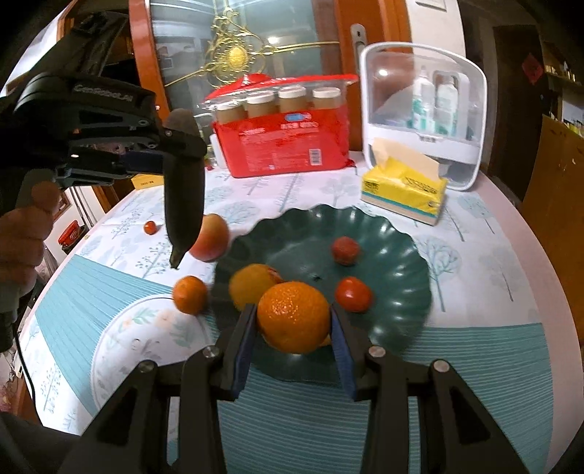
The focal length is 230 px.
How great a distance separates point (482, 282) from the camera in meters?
0.209

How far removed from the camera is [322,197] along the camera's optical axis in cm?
39.5

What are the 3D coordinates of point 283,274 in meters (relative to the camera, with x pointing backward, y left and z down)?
(-0.264, 0.012, 0.028)

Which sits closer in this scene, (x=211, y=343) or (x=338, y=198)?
(x=211, y=343)

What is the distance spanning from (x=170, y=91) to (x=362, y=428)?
0.967 metres

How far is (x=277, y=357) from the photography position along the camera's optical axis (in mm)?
180

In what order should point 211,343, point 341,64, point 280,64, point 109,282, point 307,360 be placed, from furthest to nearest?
point 280,64 → point 341,64 → point 109,282 → point 211,343 → point 307,360

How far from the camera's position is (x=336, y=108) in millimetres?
368

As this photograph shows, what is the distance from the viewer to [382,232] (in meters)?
0.274

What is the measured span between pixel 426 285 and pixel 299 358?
0.477 feet

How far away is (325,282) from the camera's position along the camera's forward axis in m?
0.245

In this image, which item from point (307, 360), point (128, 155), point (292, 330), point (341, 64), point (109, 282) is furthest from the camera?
point (341, 64)

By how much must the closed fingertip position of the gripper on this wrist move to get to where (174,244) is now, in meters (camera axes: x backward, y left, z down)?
(-0.021, 0.090, -0.042)

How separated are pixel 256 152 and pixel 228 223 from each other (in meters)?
0.187

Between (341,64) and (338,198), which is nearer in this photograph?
(338,198)

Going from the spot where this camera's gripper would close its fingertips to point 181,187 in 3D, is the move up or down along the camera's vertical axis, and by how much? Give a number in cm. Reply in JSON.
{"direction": "up", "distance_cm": 8.0}

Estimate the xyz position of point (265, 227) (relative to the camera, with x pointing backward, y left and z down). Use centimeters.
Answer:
(-30.9, 3.8, -3.3)

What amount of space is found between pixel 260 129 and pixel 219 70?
0.361 meters

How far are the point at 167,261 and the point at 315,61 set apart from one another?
2.042ft

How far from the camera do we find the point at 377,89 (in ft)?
1.068

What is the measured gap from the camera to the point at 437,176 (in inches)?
12.09

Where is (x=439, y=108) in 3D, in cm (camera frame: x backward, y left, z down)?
(-30.0, -28.7, -28.1)

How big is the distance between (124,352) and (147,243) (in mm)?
233

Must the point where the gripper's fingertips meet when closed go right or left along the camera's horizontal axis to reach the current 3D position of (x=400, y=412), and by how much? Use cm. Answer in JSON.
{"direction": "right", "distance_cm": 3.0}

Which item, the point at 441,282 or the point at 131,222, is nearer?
the point at 441,282

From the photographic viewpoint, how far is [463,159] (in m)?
0.304

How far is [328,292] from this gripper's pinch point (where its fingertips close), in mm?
111
